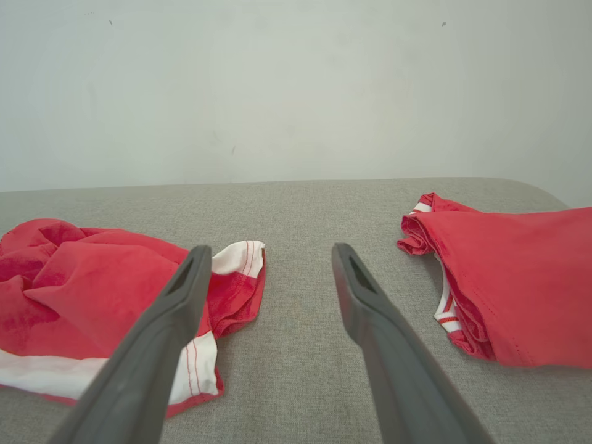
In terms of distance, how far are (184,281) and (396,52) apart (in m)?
0.578

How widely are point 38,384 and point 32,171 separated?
73.0 cm

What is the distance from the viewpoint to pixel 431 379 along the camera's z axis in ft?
0.196

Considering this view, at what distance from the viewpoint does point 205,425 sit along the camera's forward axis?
16.5 centimetres

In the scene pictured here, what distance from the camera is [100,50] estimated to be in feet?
1.803

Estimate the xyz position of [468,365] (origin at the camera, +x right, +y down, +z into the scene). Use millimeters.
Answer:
(113, 94, 192)

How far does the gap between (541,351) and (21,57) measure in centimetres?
87.2

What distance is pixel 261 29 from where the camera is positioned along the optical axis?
1.728 feet

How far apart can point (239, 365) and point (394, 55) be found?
21.73 inches

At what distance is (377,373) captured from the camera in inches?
2.69

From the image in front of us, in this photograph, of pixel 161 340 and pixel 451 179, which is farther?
pixel 451 179

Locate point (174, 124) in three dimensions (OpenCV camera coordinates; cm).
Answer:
(-24.7, -19.8, 60.9)

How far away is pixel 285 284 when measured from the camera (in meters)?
0.253

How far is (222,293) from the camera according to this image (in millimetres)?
227

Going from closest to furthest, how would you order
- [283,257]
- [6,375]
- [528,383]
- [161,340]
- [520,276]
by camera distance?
[161,340] → [6,375] → [528,383] → [520,276] → [283,257]

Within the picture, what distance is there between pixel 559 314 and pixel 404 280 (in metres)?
0.101

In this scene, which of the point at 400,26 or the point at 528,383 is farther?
the point at 400,26

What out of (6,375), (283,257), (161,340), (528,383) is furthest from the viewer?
(283,257)

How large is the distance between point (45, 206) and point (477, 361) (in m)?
0.538

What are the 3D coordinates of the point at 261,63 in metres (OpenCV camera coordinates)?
(-0.062, -0.282, 0.551)

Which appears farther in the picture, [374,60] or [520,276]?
[374,60]

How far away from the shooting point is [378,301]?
8.2cm

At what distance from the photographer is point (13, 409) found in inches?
6.80
